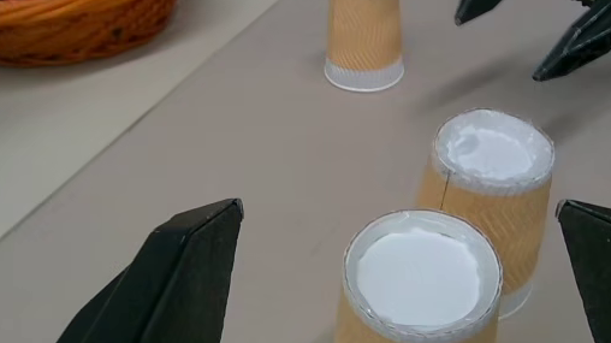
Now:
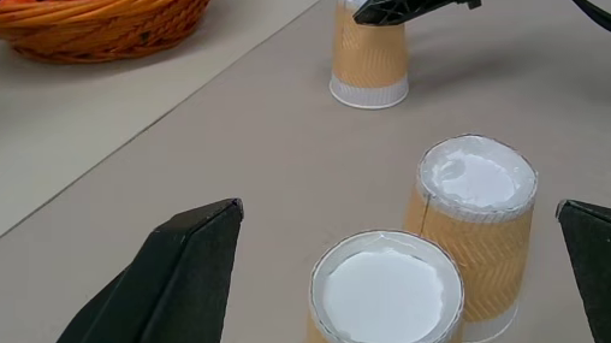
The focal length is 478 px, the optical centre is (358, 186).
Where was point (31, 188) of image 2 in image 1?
[13, 198]
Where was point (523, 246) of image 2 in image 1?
[543, 216]
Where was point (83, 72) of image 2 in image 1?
[53, 75]
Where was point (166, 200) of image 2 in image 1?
[160, 200]
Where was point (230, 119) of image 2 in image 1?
[216, 113]
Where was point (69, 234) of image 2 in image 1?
[60, 243]
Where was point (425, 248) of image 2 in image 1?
[453, 225]
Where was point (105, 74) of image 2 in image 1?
[77, 75]
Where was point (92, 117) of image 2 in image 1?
[69, 120]
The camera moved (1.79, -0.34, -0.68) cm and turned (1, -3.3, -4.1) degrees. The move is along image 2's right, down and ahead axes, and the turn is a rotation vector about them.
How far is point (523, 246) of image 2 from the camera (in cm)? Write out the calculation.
Match in image 1: (543, 216)
Lens distortion: small
Corrected for the turn = (543, 216) rotated by (-1, 3.3, 4.1) degrees = (573, 240)
Disparity in x = 573 − 523 = 50 px
Pixels from centre = 573 − 358 = 215 px
Depth = (focal length × move right − pixels from centre × move ahead) ÷ disparity = (478 × 1.79 − 215 × (-0.68)) ÷ 50 = (855.62 − (-146.2)) ÷ 50 = 1001.82 ÷ 50 = 20.0 cm
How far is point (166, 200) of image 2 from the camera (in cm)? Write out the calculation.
Match in image 1: (160, 200)
Lens distortion: small
Corrected for the turn = (160, 200) rotated by (-1, 3.3, 4.1) degrees = (191, 195)
Disparity in x = 191 − 166 = 25 px
Pixels from centre = 191 − 358 = -167 px
Depth = (focal length × move right − pixels from centre × move ahead) ÷ disparity = (478 × 1.79 − (-167) × (-0.68)) ÷ 25 = (855.62 − 113.56) ÷ 25 = 742.06 ÷ 25 = 29.7 cm
